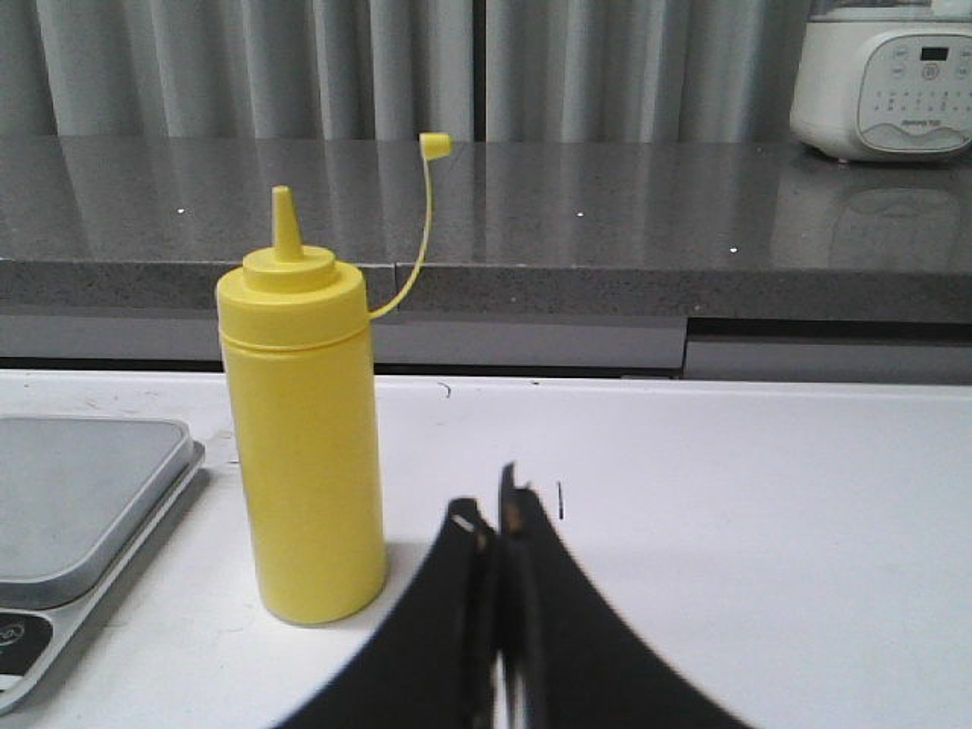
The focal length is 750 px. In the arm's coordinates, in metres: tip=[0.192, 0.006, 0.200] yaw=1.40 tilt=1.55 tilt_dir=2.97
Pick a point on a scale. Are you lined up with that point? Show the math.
Scale: at (88, 485)
Going straight down, the gripper lands: below the picture
Offset right in the picture ≈ -0.220 m
Offset up in the picture ≈ 0.246 m
Picture right, in the arm's axes = (cos(yaw), sin(yaw)) = (cos(1.40), sin(1.40)) = (0.170, 0.985)
Picture up, in the arm's axes = (-sin(yaw), cos(yaw)) = (-0.985, 0.170)
Move = offset right × picture right + offset up × picture up = -0.220 × (0.170, 0.985) + 0.246 × (-0.985, 0.170) = (-0.280, -0.175) m
Target = tip + move = (0.192, 0.006) + (-0.280, -0.175) = (-0.088, -0.169) m
Length of the move = √((-0.280)² + (-0.175)²) = 0.330 m
Lined up (within 0.02 m)? 0.330 ≥ 0.02, so no
